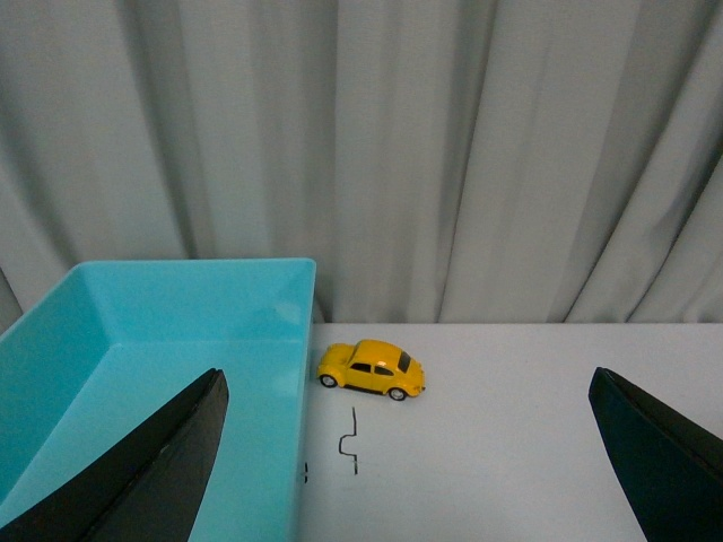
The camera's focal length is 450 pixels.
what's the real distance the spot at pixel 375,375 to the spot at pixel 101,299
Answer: 29.4 cm
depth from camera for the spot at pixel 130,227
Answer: 45.3 cm
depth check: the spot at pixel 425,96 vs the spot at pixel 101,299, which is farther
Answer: the spot at pixel 101,299
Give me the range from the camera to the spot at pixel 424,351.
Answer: 49.7 cm
